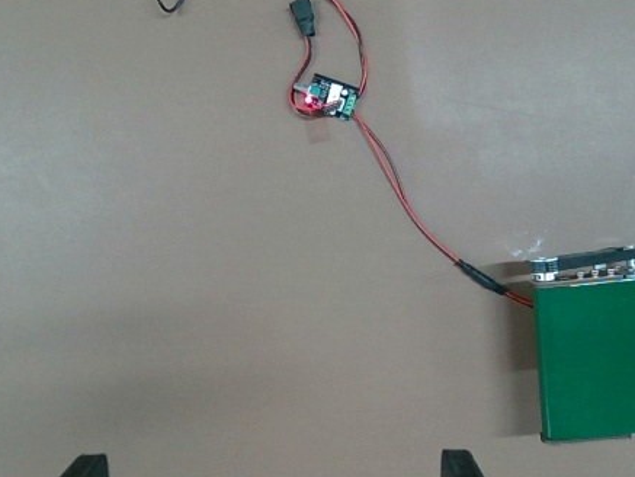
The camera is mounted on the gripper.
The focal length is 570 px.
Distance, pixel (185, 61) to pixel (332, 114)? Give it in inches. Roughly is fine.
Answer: 6 inches.
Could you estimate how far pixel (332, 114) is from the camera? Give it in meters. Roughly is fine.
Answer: 0.58 meters.
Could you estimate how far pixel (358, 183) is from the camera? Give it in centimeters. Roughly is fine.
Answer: 59 centimeters.
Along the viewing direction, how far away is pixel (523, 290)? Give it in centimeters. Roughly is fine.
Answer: 59 centimeters.
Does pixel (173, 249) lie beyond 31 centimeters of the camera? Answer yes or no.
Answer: Yes.
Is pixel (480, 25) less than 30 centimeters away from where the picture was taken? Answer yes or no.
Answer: No.
